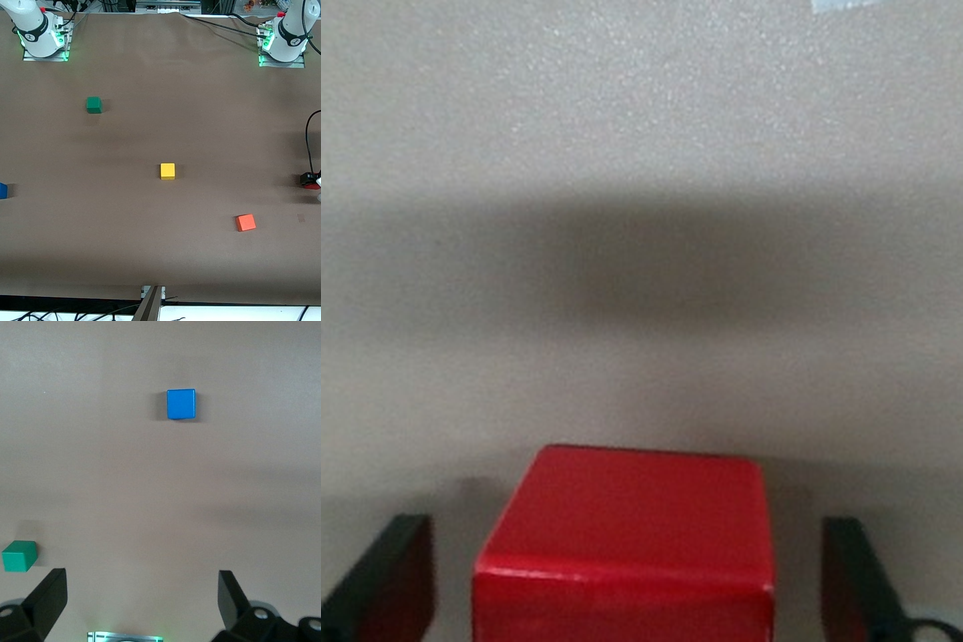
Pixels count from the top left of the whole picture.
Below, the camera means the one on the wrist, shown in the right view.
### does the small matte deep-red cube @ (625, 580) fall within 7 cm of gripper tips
Yes.

